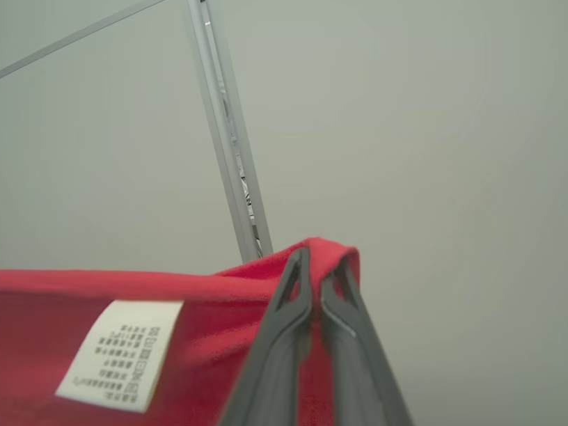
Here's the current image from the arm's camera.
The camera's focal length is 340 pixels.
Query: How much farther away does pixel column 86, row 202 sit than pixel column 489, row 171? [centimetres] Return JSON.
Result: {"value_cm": 34.1}
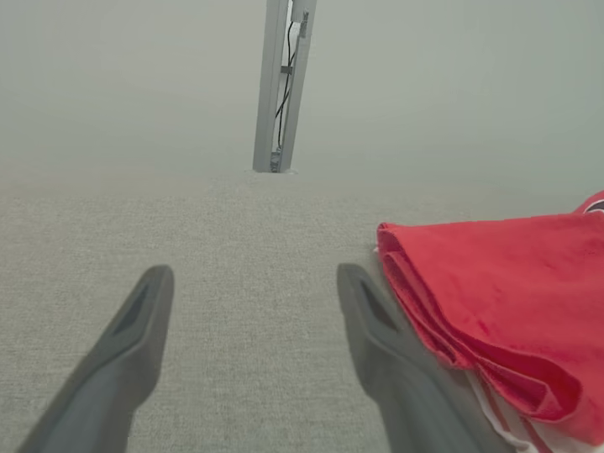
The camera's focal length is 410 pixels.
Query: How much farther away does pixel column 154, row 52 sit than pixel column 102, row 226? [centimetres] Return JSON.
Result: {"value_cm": 33.2}
